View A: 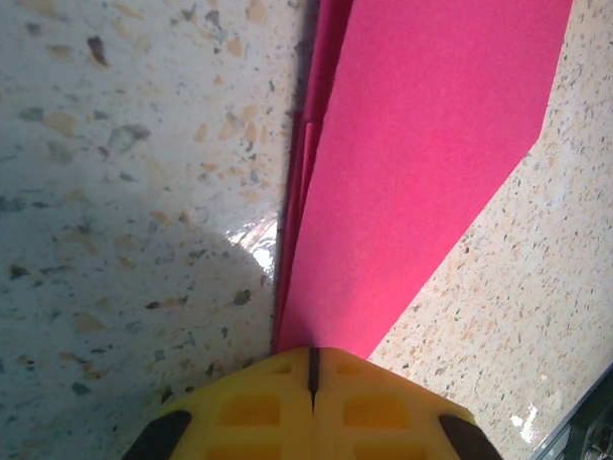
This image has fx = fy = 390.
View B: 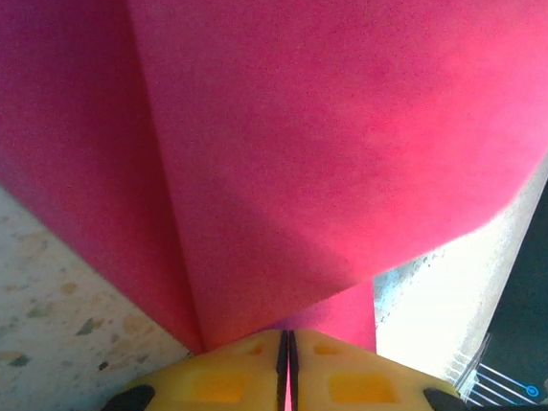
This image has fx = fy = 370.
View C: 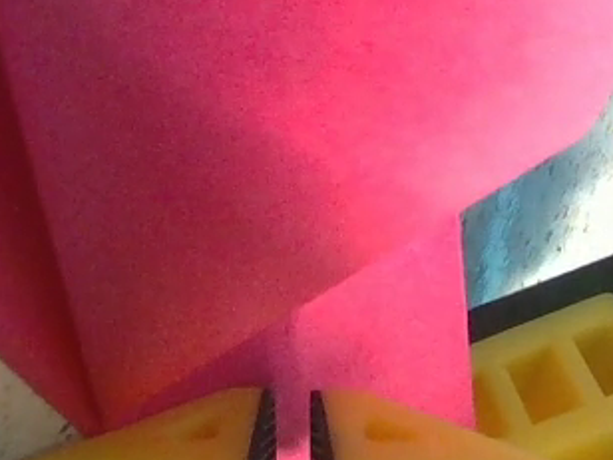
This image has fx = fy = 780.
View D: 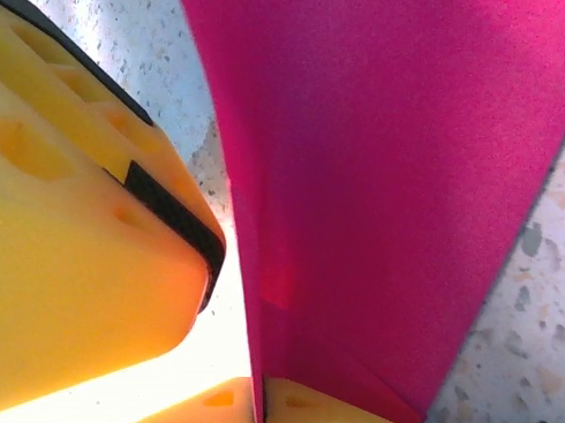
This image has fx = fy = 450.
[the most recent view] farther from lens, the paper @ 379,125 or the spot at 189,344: The spot at 189,344
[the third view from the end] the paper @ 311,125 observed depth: 7.6 cm
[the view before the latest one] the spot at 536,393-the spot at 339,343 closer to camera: The spot at 339,343
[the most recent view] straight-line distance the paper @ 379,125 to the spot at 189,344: 7.6 cm
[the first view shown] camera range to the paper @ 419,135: 9.2 cm
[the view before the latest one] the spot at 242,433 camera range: 8.0 cm
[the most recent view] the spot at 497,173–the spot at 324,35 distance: 4.5 cm
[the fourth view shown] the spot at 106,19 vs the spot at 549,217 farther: The spot at 106,19
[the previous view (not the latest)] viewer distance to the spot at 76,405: 7.5 cm
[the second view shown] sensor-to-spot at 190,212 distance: 6.5 cm
